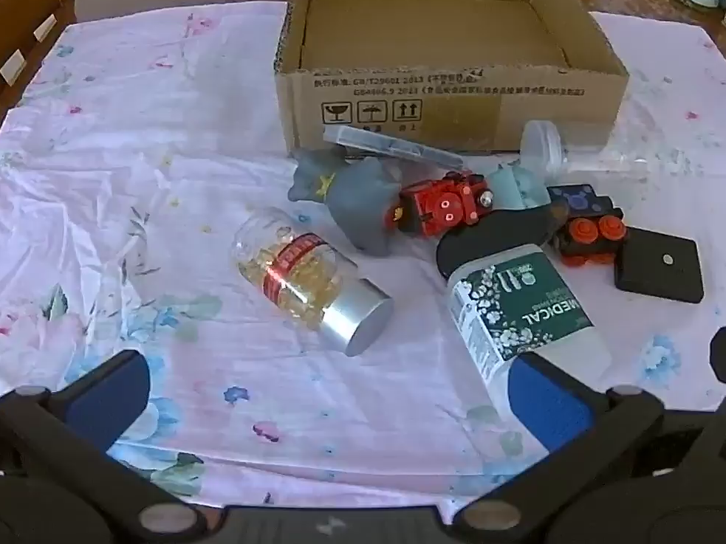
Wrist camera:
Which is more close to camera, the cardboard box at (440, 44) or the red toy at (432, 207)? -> the red toy
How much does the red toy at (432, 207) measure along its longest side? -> about 6.2 cm
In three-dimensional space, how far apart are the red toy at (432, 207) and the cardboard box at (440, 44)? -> about 23.8 cm
